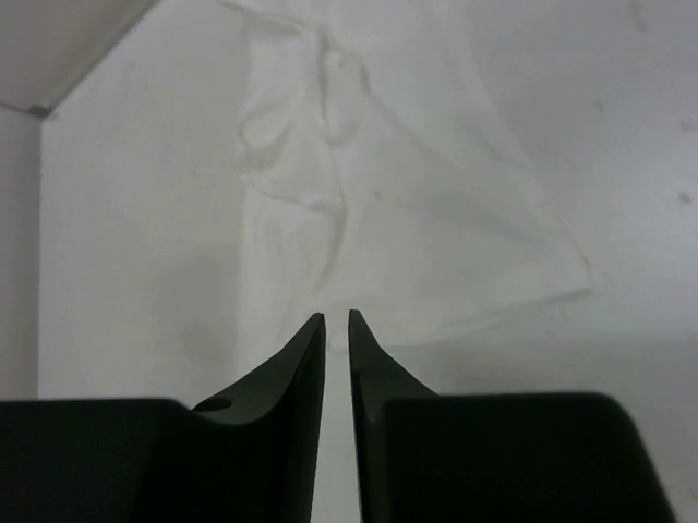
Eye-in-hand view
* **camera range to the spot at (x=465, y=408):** 33 millimetres
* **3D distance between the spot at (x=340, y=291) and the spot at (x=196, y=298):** 165 millimetres
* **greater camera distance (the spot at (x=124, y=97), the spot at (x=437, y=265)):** The spot at (x=124, y=97)
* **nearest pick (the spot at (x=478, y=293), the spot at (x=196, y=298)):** The spot at (x=478, y=293)
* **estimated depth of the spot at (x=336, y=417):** 276 millimetres
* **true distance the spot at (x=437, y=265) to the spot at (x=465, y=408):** 210 millimetres
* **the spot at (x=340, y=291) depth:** 280 millimetres
